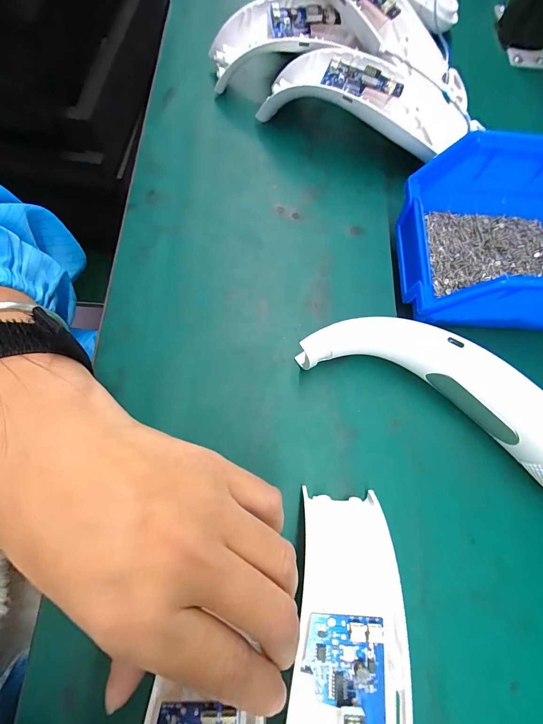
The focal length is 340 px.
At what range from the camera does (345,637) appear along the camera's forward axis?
0.472 ft

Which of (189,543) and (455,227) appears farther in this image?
(455,227)

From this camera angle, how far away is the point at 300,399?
22.1cm

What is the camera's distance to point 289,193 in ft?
0.906

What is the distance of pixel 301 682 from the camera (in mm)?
137

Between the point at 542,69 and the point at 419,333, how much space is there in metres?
0.377

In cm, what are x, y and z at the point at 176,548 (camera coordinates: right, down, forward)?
(-3.0, 5.9, 10.7)

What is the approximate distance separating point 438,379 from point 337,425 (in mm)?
66

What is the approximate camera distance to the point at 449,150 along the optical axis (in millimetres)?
217

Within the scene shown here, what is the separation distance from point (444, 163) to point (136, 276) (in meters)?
0.224

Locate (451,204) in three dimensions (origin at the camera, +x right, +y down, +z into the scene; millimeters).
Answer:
(132, -116, 247)

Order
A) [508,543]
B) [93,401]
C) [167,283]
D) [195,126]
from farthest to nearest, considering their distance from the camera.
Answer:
[195,126] → [167,283] → [508,543] → [93,401]

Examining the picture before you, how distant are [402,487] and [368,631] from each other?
8.4 centimetres

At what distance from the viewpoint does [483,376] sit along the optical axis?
0.184m

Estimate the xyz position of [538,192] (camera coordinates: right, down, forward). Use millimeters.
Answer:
(188, -119, 237)

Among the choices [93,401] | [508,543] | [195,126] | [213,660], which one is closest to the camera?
[213,660]

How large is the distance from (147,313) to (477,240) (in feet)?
0.829

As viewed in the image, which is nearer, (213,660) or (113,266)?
(213,660)

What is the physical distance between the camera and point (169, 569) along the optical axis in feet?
0.340

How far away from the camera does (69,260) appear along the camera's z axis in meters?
0.216

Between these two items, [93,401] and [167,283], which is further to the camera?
[167,283]

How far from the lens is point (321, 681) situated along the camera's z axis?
139mm

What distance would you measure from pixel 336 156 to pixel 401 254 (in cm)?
11.0
